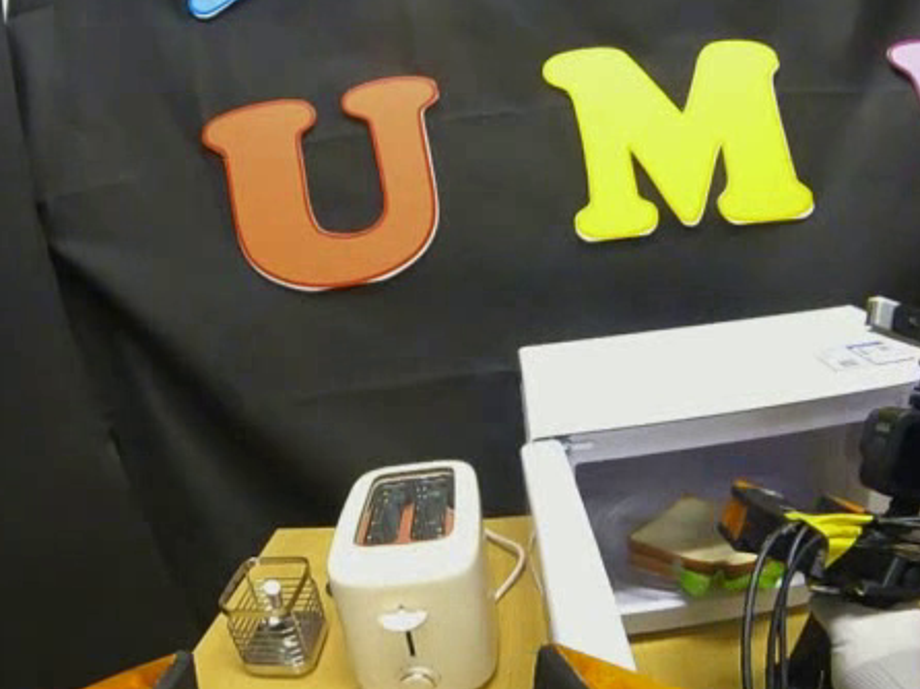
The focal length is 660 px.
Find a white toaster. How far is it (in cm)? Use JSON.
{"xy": [415, 580], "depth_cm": 44.7}
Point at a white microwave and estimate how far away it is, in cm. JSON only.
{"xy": [714, 390], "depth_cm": 45.9}
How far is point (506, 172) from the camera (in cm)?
78.0
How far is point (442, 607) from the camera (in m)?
0.452
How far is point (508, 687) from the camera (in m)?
0.491
